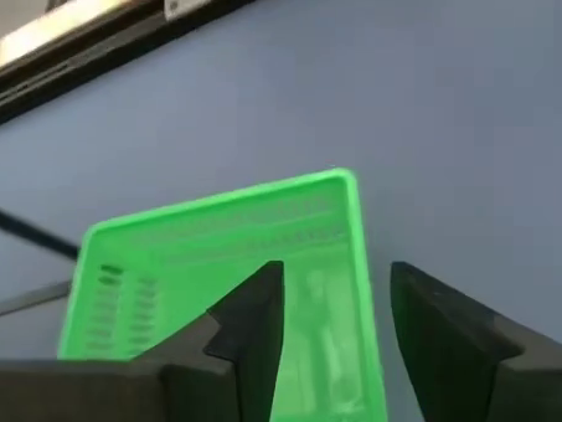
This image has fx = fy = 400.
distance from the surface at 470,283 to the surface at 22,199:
36.7 cm
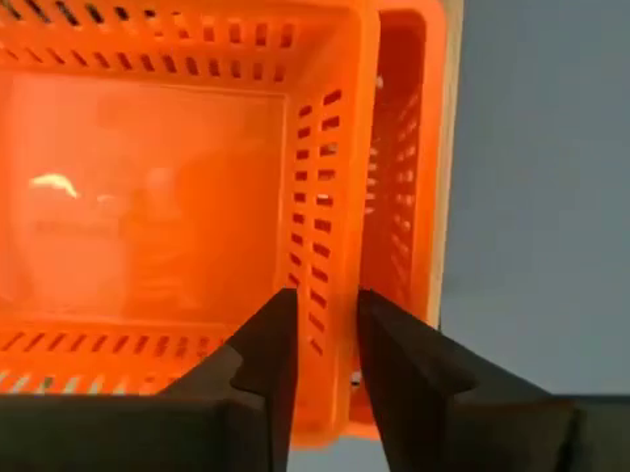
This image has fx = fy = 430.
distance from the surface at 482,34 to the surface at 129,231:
26.2 cm
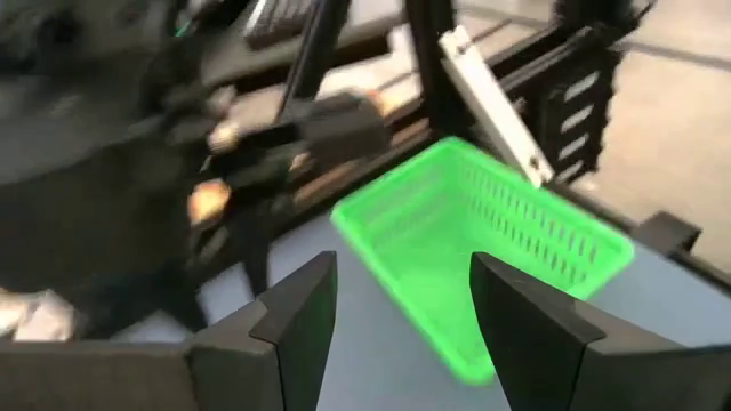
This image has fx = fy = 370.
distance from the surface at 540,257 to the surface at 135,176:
22.7 cm
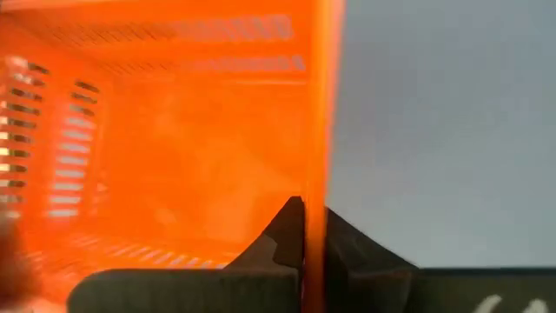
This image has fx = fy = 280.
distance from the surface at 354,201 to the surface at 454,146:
8.1 cm
